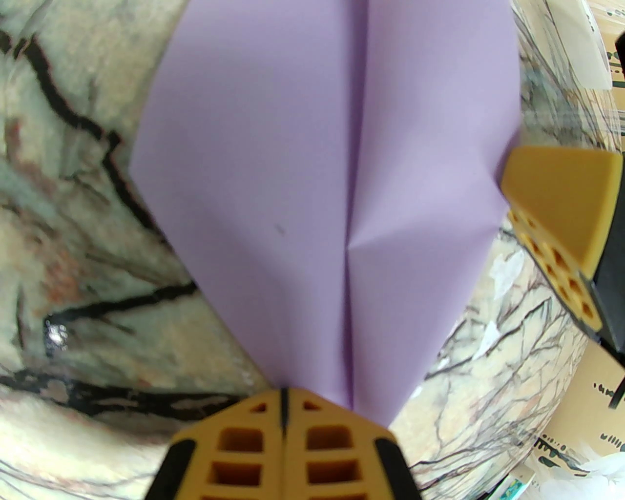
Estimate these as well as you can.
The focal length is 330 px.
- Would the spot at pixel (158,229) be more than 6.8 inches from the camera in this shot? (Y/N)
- N
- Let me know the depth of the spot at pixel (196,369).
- 3.2 inches
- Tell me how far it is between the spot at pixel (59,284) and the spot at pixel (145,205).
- 1.2 inches
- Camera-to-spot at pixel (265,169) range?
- 2.9 inches
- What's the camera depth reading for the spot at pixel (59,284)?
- 2.5 inches
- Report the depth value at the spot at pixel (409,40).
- 2.7 inches
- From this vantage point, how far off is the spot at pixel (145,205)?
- 2.7 inches
